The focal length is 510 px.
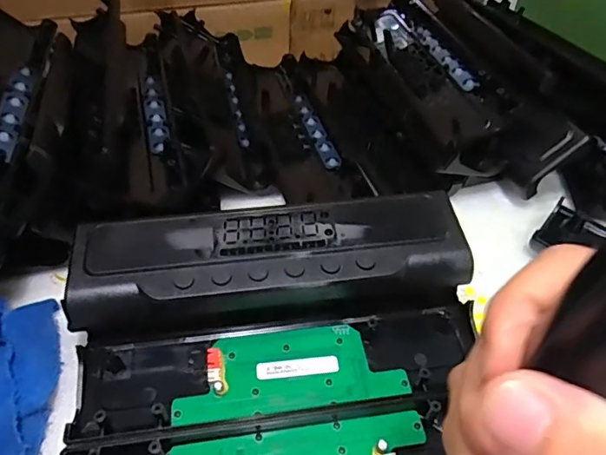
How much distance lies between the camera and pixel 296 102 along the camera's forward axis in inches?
20.71

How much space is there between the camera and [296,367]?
1.023 ft

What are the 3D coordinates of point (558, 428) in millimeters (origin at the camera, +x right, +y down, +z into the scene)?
(51, 40, 102)

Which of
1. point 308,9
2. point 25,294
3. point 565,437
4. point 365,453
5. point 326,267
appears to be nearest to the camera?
point 565,437

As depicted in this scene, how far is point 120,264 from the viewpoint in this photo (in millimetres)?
308

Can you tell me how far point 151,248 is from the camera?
1.031 ft

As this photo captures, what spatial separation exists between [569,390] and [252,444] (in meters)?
0.21

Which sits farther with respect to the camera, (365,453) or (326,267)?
(326,267)

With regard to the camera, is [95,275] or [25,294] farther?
[25,294]

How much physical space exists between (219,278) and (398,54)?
0.33 meters

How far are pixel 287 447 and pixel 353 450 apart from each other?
0.118ft

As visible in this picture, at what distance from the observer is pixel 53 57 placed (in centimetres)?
44.3

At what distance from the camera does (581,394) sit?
10.5 centimetres

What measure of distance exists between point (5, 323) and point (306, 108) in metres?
0.33

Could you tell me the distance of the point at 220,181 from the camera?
40.2cm

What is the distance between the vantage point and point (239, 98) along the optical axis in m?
0.52

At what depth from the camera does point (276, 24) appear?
1.06 metres

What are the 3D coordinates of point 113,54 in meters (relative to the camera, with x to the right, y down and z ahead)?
(-0.155, -0.141, 0.419)

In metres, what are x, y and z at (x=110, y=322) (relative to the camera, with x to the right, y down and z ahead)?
(-0.116, 0.057, 0.309)

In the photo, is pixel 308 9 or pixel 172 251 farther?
pixel 308 9

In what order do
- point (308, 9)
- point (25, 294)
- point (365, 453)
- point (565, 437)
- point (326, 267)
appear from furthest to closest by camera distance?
point (308, 9), point (25, 294), point (326, 267), point (365, 453), point (565, 437)

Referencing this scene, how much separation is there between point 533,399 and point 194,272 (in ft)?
0.75

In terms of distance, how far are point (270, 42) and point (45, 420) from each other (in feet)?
3.07
